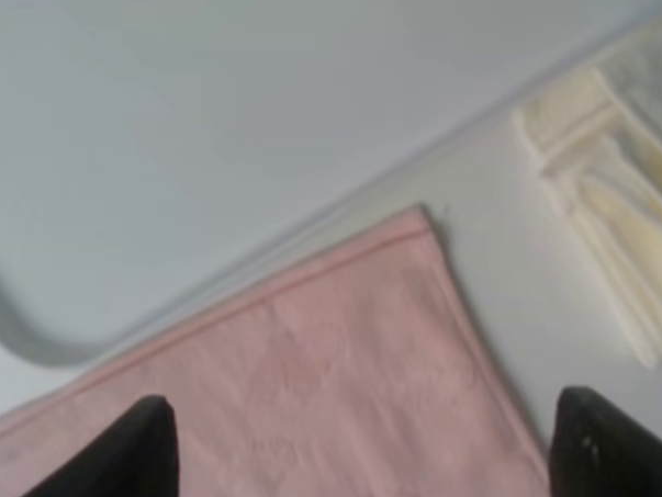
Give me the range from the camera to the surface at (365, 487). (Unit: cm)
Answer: About 31 cm.
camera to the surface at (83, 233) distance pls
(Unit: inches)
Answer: About 11 in.
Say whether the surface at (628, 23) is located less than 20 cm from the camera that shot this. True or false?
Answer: False.
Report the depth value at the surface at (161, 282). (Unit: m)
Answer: About 0.29 m.
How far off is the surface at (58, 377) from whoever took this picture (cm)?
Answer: About 30 cm.
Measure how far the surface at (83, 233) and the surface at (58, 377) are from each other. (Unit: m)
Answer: About 0.07 m.
